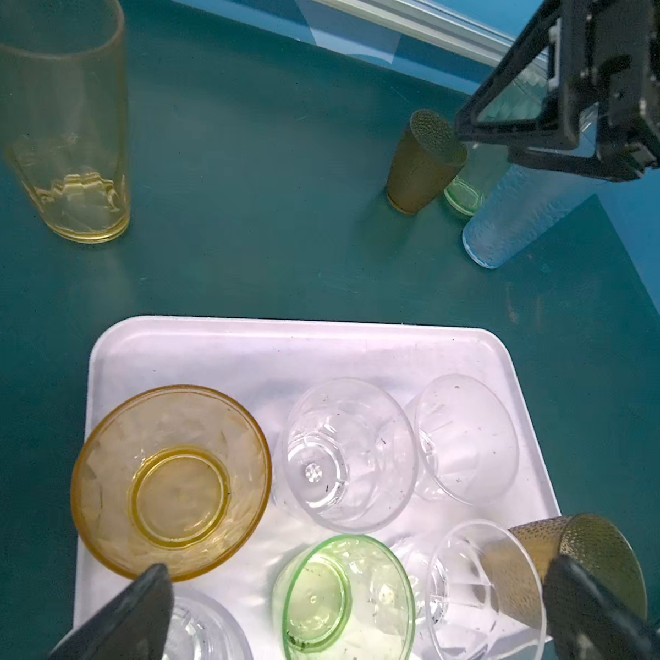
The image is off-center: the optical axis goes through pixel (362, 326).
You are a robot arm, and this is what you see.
**Question:** Taking the point where the gripper's fingers meet when closed as the origin, give the x, y, z location of the brown dimpled tumbler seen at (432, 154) in metres along the camera axes, x right, y up, z backward.
**Answer:** [0.075, 0.243, -0.272]

